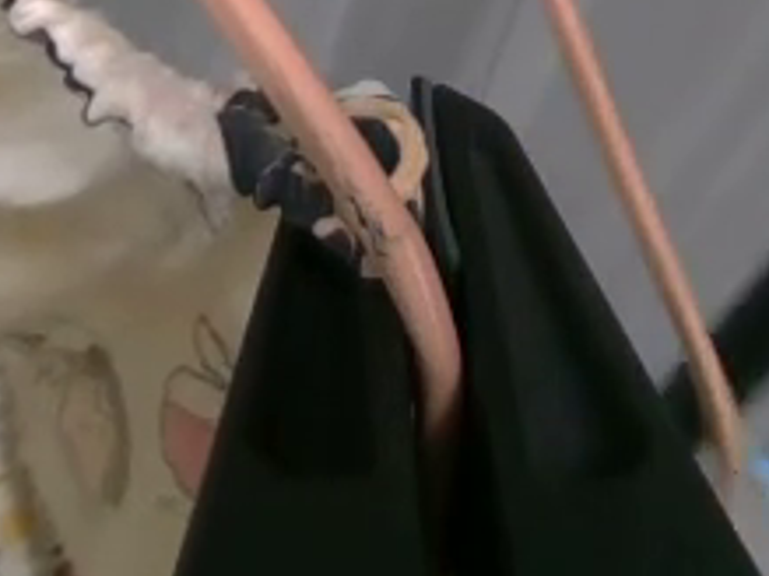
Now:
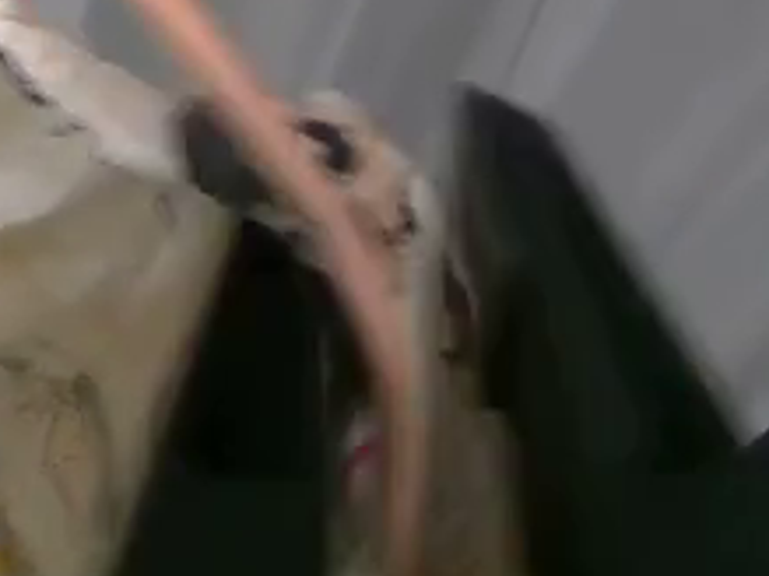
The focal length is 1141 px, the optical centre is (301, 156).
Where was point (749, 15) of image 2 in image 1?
[714, 20]
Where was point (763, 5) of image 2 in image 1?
[727, 9]
